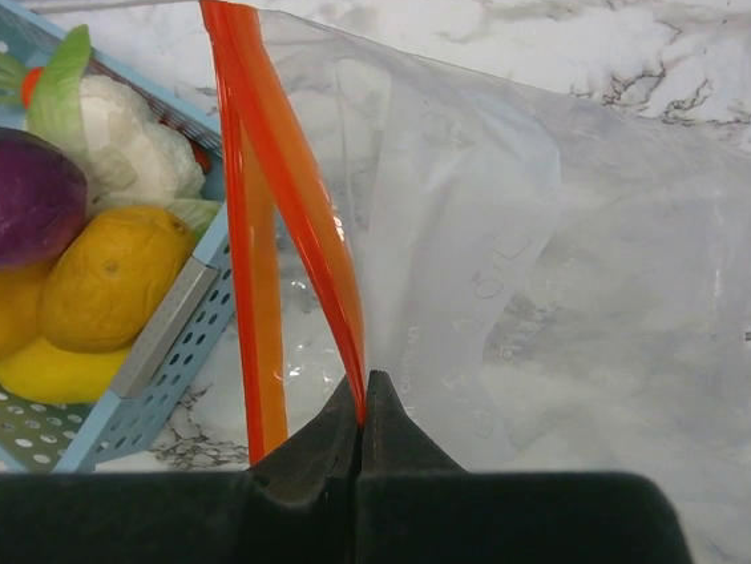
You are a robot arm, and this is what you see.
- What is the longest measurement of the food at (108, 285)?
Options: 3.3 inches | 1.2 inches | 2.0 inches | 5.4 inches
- 3.3 inches
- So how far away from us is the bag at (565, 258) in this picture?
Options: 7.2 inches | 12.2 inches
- 12.2 inches
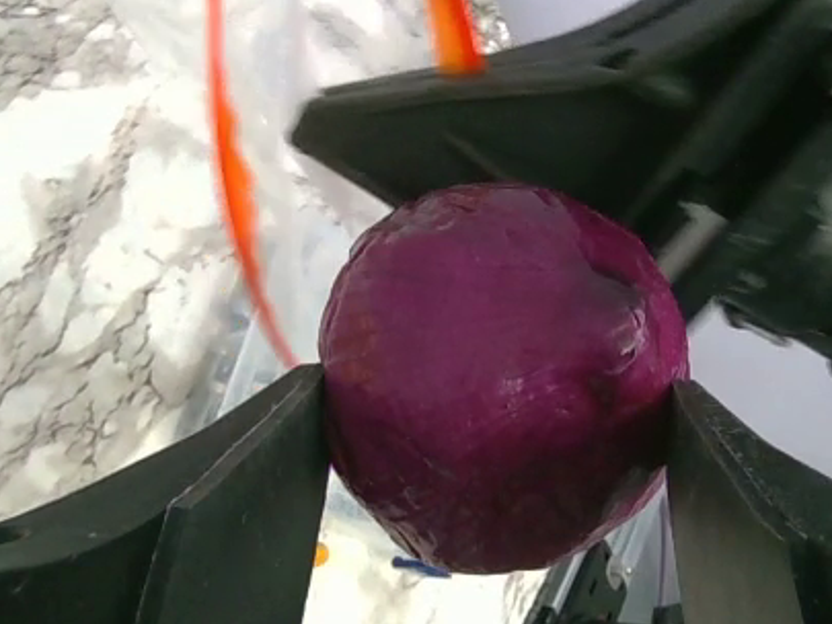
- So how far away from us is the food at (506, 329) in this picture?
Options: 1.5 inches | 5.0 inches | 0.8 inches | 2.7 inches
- 5.0 inches
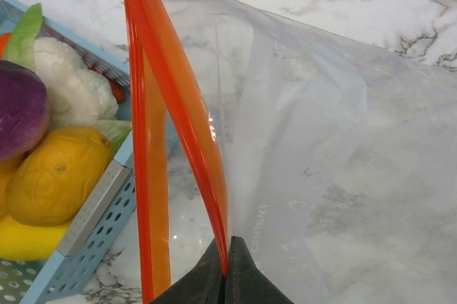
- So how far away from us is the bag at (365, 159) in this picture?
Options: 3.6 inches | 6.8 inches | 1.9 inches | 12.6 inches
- 12.6 inches
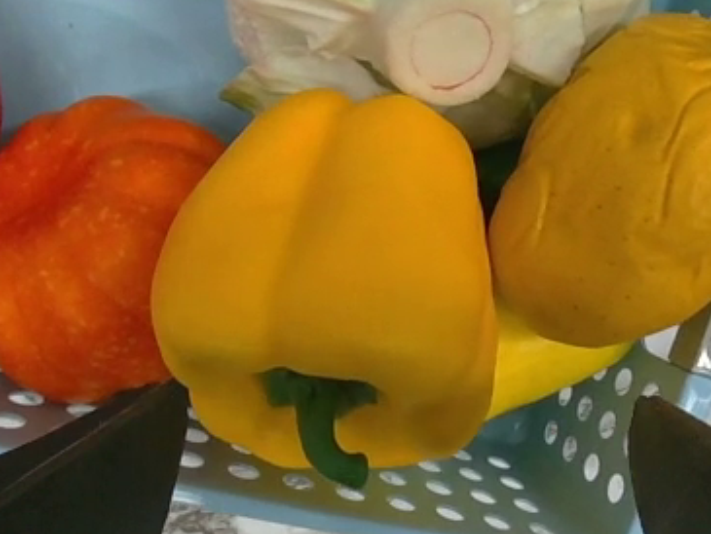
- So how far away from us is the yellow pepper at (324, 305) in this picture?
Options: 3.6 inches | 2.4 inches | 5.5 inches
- 5.5 inches
